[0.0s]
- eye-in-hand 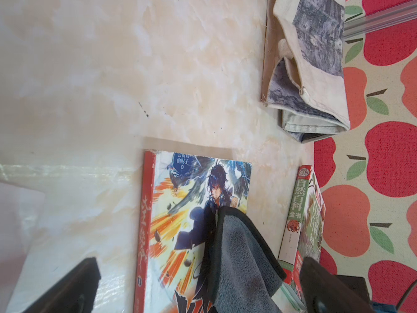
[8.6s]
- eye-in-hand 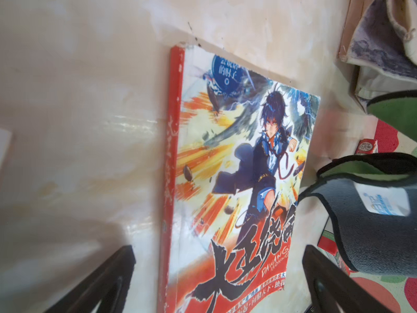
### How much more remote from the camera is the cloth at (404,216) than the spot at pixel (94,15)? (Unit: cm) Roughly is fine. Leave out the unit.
8

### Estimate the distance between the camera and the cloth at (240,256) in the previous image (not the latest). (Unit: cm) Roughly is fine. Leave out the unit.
22

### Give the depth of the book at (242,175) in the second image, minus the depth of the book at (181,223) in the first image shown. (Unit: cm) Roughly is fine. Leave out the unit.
-6

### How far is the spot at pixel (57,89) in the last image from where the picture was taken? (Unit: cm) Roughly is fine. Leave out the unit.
8

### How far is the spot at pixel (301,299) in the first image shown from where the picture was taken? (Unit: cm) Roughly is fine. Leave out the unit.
42

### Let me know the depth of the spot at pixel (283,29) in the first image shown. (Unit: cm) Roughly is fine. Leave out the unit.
35

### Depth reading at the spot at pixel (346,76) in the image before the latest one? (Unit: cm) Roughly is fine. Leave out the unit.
66

